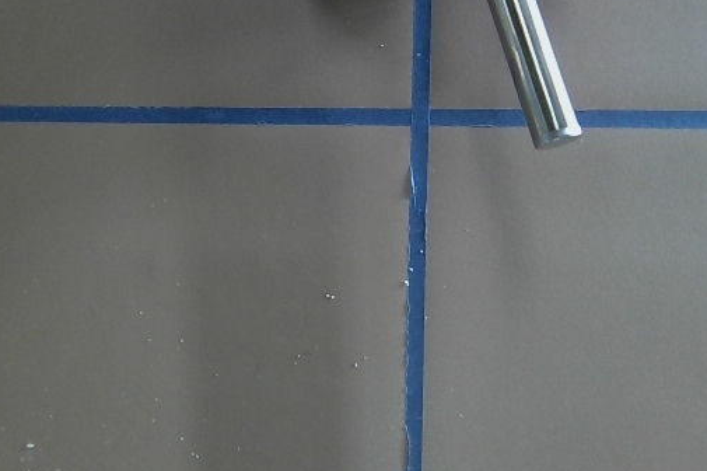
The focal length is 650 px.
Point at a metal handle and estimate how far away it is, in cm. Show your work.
Location: (553, 124)
Edges: (503, 43), (544, 30)
Size in the image = √((544 - 503)² + (43 - 30)²) = 43 px
Physical size ≈ 1.7 cm
Distance = focal length · physical size / size in the image = 650 · 1.7 / 43 = 25.7 cm
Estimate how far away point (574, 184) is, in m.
0.361
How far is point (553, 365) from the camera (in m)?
0.361
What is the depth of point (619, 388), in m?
0.357
